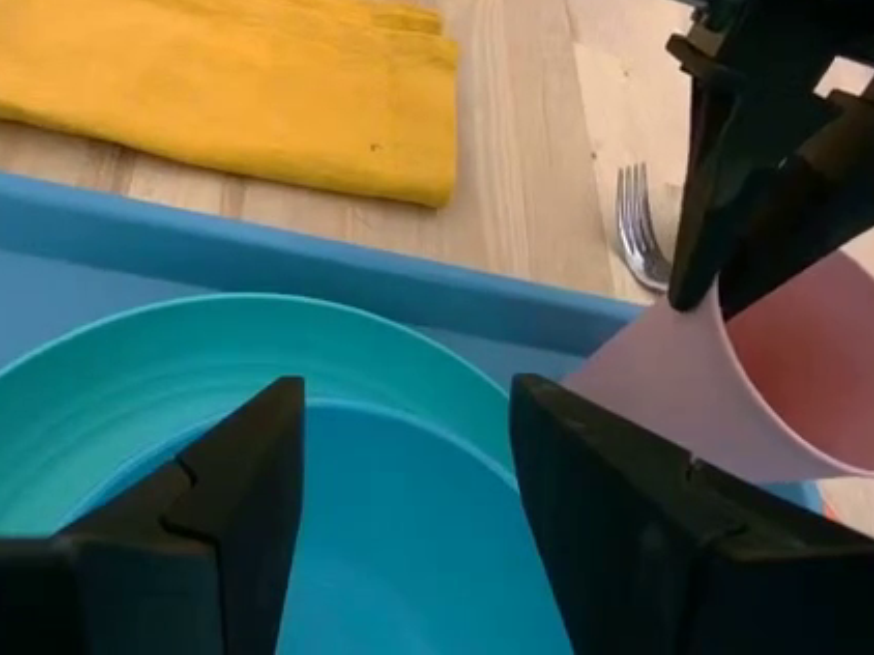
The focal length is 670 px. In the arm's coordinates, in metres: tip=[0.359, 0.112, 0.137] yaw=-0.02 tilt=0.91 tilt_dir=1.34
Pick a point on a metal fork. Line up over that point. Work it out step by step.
Metal fork: pixel (638, 226)
Spot straight below the gripper: (263, 543)
Error right in the image ≈ 0.189 m
Error up in the image ≈ 0.166 m
Image right, in the arm's axes = (cos(yaw), sin(yaw)) = (cos(-0.02), sin(-0.02)) = (1.000, -0.020)
Image up, in the arm's axes = (-sin(yaw), cos(yaw)) = (0.020, 1.000)
Move = error right * image right + error up * image up = 0.189 * (1.000, -0.020) + 0.166 * (0.020, 1.000) = (0.192, 0.162) m
Goal = tip + move = (0.359, 0.112) + (0.192, 0.162) = (0.551, 0.274) m
Length of the move = sqrt(0.192^2 + 0.162^2) = 0.251 m
Lined up before moving (within 0.02 m)? 0.251 >= 0.02, so no
